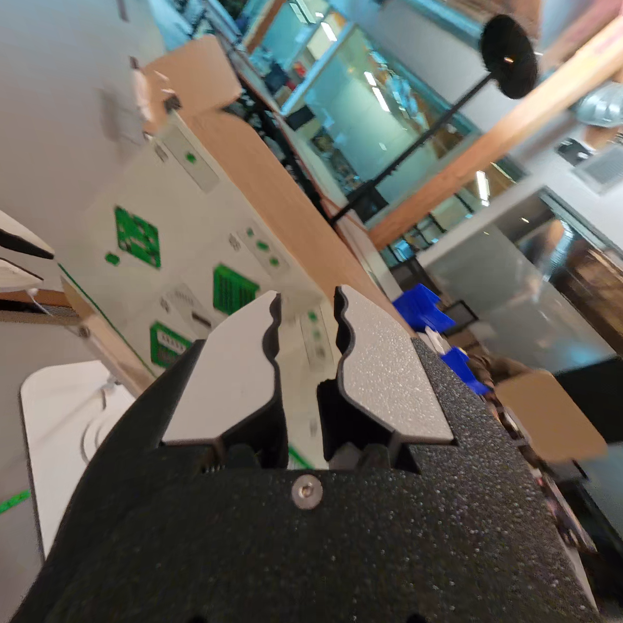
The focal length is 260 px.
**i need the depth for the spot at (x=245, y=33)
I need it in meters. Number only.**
4.56

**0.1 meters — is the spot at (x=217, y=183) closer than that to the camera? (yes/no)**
No.

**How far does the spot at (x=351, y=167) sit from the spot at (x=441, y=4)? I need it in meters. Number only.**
2.05

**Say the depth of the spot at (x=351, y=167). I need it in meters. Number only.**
4.61

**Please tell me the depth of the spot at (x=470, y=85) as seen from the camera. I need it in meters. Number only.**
3.51

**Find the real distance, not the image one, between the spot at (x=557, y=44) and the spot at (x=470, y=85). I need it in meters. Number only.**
1.96

